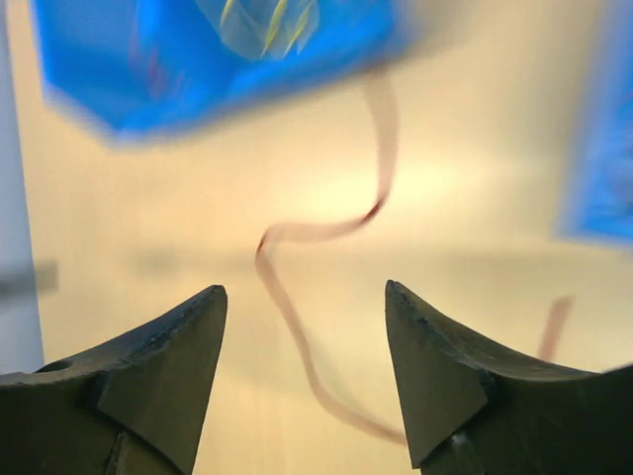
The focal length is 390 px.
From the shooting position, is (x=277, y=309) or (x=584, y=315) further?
(x=277, y=309)

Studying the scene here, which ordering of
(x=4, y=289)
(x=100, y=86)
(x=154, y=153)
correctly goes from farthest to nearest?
(x=4, y=289), (x=154, y=153), (x=100, y=86)

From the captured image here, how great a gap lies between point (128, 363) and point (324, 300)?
26.9 centimetres

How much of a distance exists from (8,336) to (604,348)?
818mm

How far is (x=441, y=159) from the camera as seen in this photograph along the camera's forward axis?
275mm

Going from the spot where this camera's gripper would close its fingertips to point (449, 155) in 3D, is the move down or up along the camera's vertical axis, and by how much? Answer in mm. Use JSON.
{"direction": "up", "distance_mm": 78}

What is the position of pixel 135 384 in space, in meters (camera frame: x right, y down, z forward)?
(-0.036, 0.028, 0.076)

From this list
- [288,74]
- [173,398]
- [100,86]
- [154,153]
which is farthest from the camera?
[154,153]

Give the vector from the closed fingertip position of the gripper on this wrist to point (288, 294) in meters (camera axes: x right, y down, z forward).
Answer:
(-0.023, 0.030, 0.210)

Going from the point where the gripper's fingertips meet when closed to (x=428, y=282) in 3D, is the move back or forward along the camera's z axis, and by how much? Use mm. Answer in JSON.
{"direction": "forward", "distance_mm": 141}

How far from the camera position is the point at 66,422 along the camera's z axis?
0.06 meters

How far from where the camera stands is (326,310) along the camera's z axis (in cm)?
33.9

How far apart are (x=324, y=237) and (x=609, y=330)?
205 millimetres

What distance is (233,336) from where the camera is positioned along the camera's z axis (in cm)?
40.1

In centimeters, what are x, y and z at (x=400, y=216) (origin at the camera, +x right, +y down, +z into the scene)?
(6.2, -1.8, 29.6)

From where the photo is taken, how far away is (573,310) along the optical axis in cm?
24.3

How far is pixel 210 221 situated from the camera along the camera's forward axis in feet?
1.32

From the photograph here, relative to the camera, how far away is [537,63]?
239 millimetres

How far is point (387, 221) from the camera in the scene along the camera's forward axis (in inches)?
11.88

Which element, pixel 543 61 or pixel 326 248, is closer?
pixel 543 61

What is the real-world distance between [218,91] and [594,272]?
292mm

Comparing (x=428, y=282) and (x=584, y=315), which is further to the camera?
(x=428, y=282)

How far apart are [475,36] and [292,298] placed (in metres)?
0.25

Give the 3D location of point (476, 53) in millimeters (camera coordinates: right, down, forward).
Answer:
(104, -123, 256)

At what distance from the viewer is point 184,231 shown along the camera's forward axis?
16.67 inches

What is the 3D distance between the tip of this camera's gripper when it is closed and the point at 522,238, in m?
0.17

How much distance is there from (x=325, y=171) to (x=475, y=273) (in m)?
0.14
